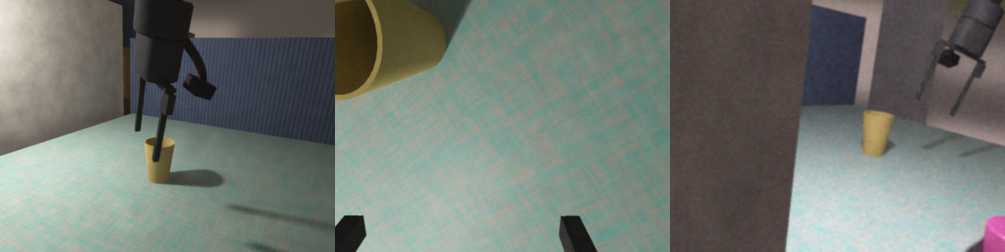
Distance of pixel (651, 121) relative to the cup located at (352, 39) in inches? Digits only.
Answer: 8.9
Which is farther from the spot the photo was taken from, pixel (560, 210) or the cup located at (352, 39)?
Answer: pixel (560, 210)
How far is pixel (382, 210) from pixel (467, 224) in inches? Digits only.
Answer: 4.0
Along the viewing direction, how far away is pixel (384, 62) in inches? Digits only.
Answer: 5.9
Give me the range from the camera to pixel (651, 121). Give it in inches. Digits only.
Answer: 8.2
